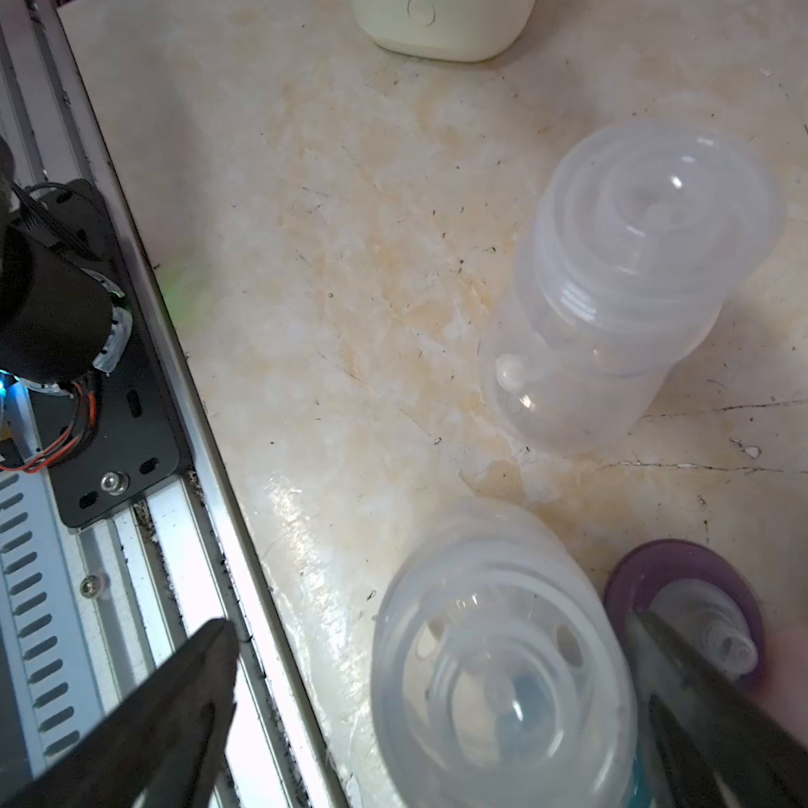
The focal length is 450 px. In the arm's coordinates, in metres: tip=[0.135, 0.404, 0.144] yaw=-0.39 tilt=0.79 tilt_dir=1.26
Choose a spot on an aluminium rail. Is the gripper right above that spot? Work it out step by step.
Aluminium rail: at (201, 419)
Where the gripper would land: (448, 601)
Offset right in the picture ≈ -0.138 m
Offset up in the picture ≈ 0.087 m
Picture right, in the arm's axes = (cos(yaw), sin(yaw)) = (cos(-0.39), sin(-0.39)) = (0.925, -0.380)
Picture up, in the arm's axes = (-sin(yaw), cos(yaw)) = (0.380, 0.925)
Move = offset right × picture right + offset up × picture up = -0.138 × (0.925, -0.380) + 0.087 × (0.380, 0.925) = (-0.095, 0.133) m
Target = tip + move = (0.135, 0.404) + (-0.095, 0.133) = (0.040, 0.537) m
Distance to move = √((-0.095)² + 0.133²) = 0.163 m
Lined up (within 0.02 m)? 0.163 ≥ 0.02, so no
